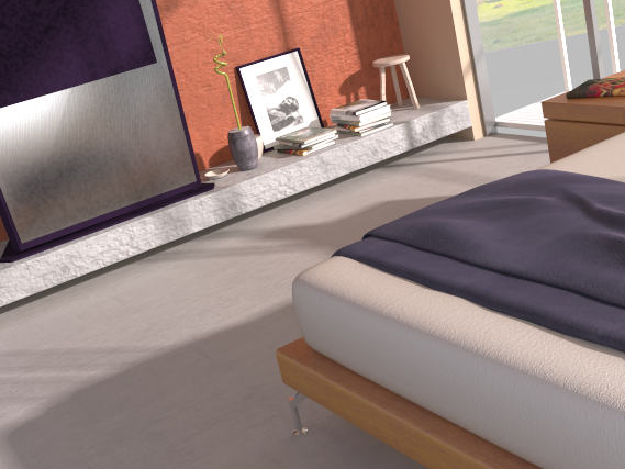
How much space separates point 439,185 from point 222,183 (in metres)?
1.24

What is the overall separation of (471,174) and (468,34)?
1.05 meters

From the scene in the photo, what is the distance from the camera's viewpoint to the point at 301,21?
6.16m

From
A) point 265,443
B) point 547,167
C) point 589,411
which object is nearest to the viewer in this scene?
point 589,411

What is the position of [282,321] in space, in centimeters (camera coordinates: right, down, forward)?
(-13, 37, 417)

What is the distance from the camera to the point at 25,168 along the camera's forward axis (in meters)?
4.95

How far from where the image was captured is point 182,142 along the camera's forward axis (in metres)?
5.37

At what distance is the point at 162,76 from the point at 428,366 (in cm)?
326

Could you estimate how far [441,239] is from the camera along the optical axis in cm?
292

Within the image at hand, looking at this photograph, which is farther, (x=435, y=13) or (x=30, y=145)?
(x=435, y=13)

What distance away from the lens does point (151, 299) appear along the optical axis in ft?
15.7

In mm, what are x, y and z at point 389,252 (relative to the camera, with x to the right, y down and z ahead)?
(235, 54, 2988)

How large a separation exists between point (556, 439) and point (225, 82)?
4.24 meters

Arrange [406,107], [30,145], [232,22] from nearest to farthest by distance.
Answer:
[30,145], [232,22], [406,107]

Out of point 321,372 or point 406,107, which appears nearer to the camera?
point 321,372

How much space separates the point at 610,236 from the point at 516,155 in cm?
322

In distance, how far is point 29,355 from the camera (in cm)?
444

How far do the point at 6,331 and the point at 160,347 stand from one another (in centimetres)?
107

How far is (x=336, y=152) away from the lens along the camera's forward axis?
5771mm

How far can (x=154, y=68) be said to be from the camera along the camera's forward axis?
17.2 ft

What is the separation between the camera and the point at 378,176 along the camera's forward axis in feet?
19.7

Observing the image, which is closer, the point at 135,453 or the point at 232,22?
the point at 135,453

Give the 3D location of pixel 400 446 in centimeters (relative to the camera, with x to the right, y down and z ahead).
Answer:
(24, 57, 264)
